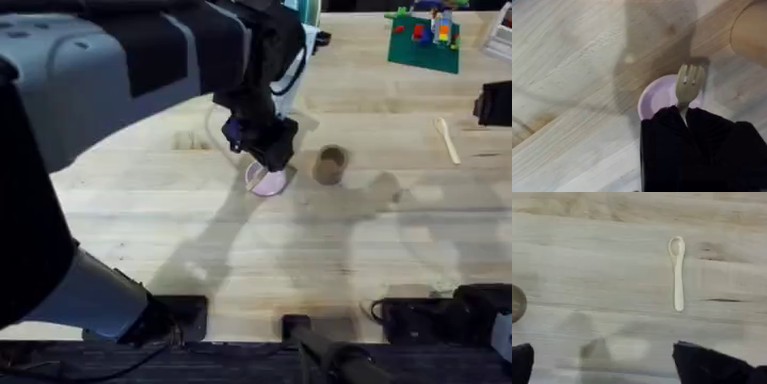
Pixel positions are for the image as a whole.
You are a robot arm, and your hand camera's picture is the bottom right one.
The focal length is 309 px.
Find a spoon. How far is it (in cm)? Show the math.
Position in the image: (677, 271)
Opposite edges: (676, 236), (676, 310)
Apparent size = 310 - 236 = 74 px
Actual size ≈ 11.2 cm
Depth = focal length × actual size / apparent size = 309 × 11.2 / 74 = 46.8 cm
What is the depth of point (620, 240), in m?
0.464
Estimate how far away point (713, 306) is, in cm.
46.1
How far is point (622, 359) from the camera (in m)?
0.459
